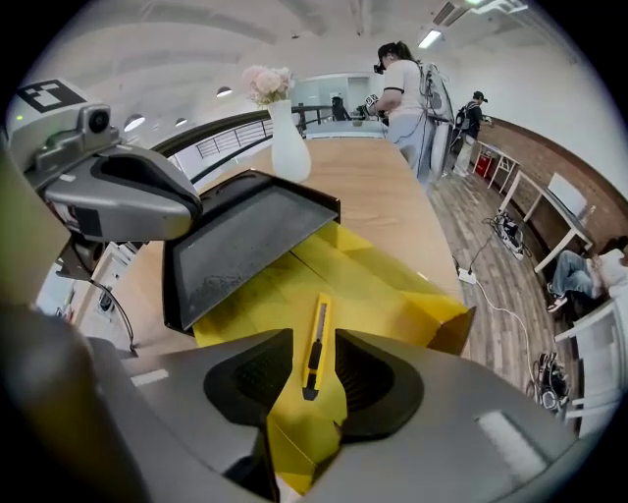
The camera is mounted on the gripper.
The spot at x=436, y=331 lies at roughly 0.12 meters from the camera.
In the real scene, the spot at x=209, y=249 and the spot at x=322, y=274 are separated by 0.14 meters, point to point.
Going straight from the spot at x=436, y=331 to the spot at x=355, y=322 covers 0.09 meters.
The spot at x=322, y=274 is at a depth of 0.18 meters.
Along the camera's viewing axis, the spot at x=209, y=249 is 0.16 meters out.
